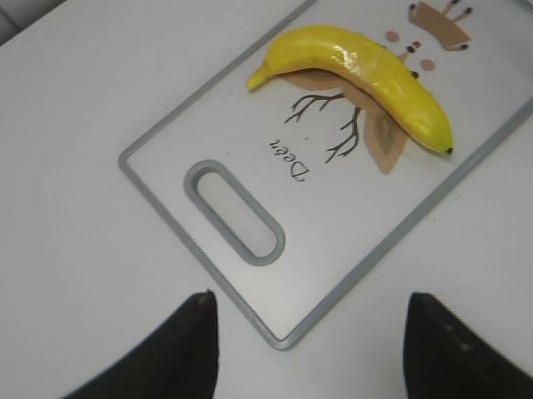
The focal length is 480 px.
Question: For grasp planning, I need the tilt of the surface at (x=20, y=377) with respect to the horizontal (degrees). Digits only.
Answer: 0

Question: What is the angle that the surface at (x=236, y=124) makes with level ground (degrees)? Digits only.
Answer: 1

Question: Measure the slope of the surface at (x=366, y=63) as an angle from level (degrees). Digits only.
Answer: 22

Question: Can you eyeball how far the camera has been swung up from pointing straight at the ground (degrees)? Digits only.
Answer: 21

